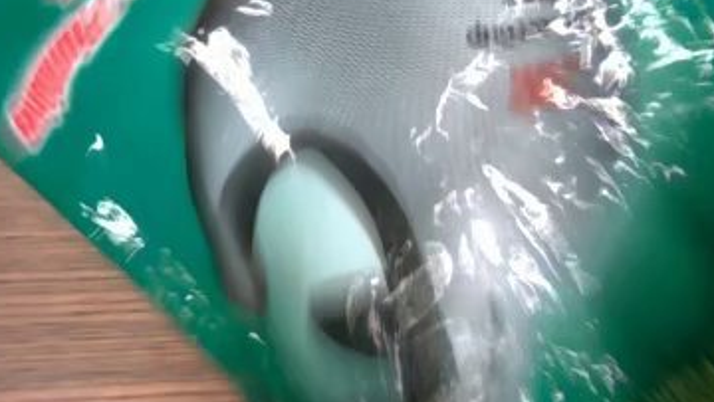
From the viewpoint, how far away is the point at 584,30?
0.452ft

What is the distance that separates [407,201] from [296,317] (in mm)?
34

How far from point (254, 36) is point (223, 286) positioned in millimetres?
53

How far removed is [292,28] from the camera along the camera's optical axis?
0.457 feet

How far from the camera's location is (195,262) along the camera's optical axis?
13.8 centimetres

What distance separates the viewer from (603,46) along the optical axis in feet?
0.452

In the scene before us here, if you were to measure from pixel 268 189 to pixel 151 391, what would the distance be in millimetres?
54

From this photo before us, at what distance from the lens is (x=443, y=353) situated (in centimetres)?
13.6

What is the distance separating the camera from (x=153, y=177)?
0.456 ft

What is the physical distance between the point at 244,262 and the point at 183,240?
0.014 metres

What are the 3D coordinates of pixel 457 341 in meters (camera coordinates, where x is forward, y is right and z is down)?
(0.136, 0.022, 0.030)

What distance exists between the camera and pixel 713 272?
0.438ft

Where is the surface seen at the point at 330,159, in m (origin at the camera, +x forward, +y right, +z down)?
(0.136, -0.005, -0.009)

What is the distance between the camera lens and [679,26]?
13.8cm

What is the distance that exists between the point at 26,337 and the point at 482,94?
0.375 ft

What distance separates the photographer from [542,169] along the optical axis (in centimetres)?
13.7

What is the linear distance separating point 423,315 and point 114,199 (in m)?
0.071

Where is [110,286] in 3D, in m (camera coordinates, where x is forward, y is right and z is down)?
(0.144, -0.054, 0.019)
